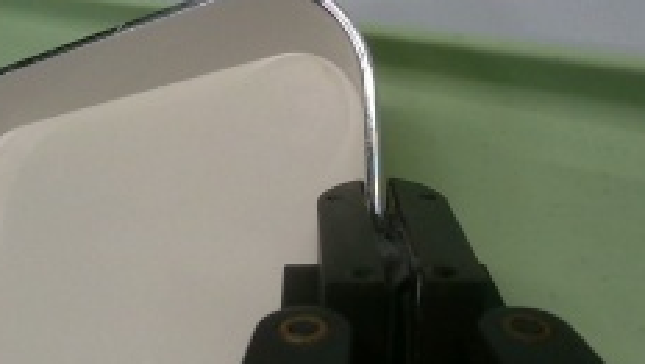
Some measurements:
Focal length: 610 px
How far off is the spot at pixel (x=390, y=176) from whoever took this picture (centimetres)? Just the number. 13.1
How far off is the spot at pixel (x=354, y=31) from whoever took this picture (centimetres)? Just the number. 11.9
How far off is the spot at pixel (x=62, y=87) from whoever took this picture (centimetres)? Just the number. 16.9
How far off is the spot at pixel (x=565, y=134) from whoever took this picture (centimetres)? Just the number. 11.6
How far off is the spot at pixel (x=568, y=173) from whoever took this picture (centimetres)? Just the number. 11.3
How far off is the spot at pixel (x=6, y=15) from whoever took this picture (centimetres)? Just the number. 24.1
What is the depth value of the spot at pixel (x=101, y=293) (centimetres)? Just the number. 15.4
